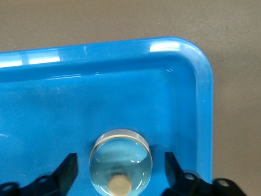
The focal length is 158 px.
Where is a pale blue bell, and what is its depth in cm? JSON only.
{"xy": [121, 163], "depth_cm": 13.2}
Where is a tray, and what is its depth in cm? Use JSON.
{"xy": [123, 85], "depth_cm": 15.2}
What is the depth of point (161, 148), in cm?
16.5
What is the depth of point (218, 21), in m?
0.145
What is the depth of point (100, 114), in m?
0.158
